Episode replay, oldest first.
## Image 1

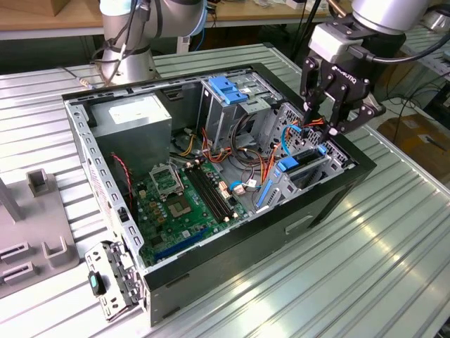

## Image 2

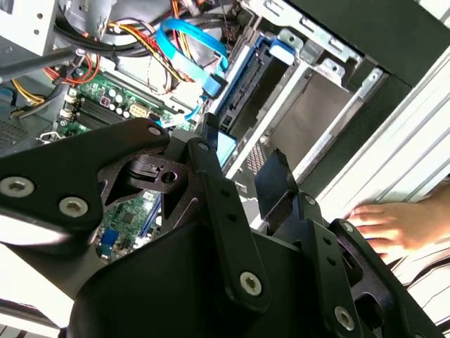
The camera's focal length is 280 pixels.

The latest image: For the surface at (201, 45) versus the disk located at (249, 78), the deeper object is the surface at (201, 45).
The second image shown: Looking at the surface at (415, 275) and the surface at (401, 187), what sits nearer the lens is the surface at (401, 187).
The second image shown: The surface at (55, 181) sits 6.9 cm from the camera.
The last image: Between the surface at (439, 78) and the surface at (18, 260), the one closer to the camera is the surface at (18, 260).
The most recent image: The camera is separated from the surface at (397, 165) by 40.3 cm.
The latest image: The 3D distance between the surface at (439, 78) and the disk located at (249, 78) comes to 29.6 cm.
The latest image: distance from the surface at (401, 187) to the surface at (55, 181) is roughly 47.2 cm
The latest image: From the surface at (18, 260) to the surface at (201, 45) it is 29.8 cm.
